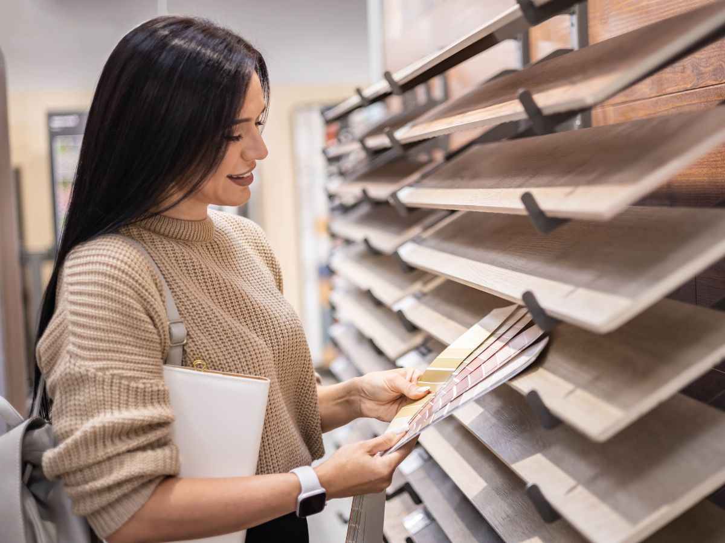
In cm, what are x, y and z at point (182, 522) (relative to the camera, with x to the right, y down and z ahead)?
(-27, 38, 104)

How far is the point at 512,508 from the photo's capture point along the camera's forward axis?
113cm

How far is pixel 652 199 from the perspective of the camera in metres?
1.33

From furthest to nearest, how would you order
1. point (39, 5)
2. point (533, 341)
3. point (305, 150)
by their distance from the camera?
point (305, 150) → point (39, 5) → point (533, 341)

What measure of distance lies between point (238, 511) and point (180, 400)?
0.64 feet

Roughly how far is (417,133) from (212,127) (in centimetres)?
48

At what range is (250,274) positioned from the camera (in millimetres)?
1363

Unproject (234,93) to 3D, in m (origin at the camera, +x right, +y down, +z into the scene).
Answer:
(-0.22, -0.30, 1.16)

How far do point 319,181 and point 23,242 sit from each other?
7.27ft

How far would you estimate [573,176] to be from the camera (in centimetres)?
97

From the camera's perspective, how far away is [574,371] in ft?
3.07

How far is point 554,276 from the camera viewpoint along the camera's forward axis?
38.4 inches

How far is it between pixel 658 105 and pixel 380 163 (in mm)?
1180

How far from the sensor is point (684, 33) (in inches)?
31.4

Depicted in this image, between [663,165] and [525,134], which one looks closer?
[663,165]

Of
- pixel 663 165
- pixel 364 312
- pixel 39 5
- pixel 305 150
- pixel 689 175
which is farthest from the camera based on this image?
pixel 305 150

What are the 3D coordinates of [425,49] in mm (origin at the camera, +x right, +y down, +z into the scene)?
(252, -896, 2766)

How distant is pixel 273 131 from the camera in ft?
17.9

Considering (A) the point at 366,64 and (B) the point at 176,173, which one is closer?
(B) the point at 176,173

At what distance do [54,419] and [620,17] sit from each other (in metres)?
1.29

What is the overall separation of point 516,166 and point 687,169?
0.32 m

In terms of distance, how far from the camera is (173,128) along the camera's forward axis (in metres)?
1.12

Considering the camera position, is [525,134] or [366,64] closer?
[525,134]
